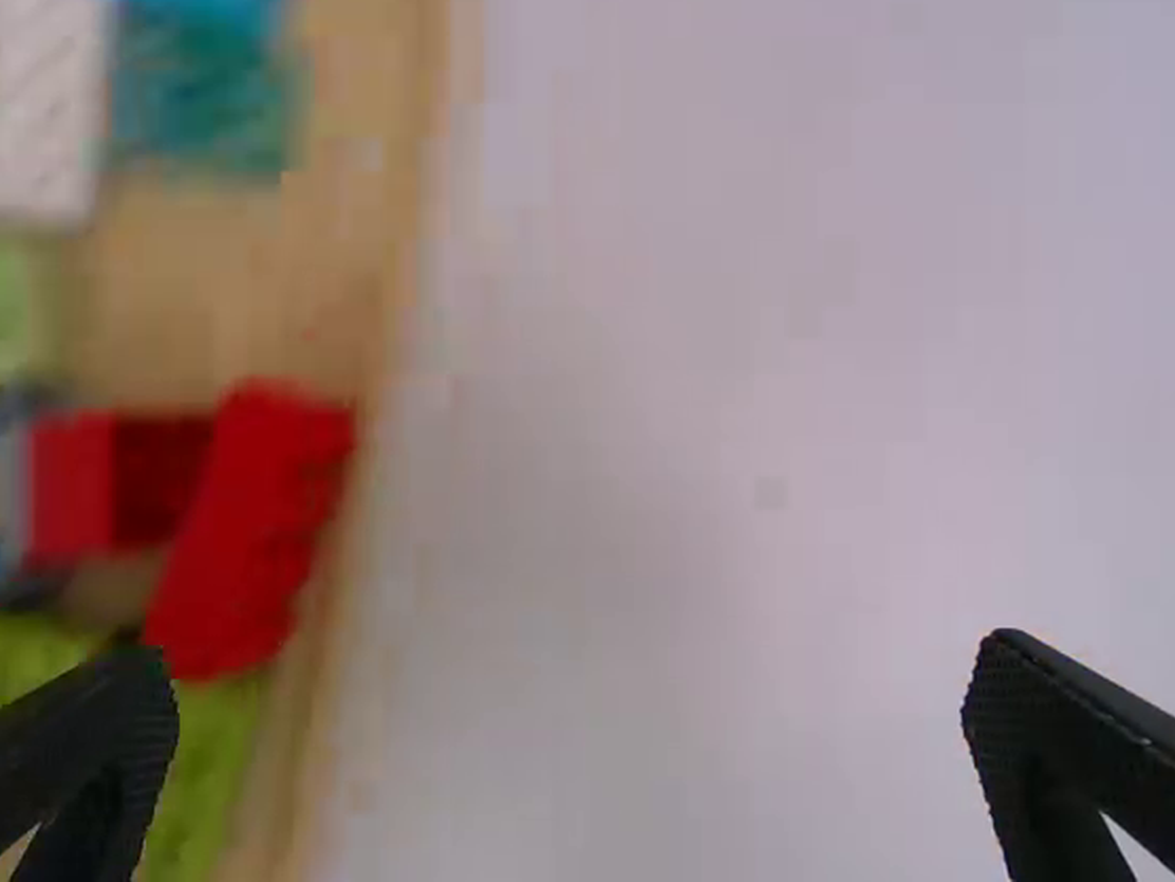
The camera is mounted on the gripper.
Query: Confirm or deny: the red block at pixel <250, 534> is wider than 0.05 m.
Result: no
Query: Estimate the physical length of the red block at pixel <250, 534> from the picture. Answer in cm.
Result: I make the red block at pixel <250, 534> about 6.6 cm.
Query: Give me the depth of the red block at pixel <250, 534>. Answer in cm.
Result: The red block at pixel <250, 534> sits about 17.9 cm away.
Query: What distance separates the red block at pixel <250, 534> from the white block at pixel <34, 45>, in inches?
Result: Estimated: 5.2 in.
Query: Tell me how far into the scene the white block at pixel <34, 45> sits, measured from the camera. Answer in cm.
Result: 20.0 cm, roughly.
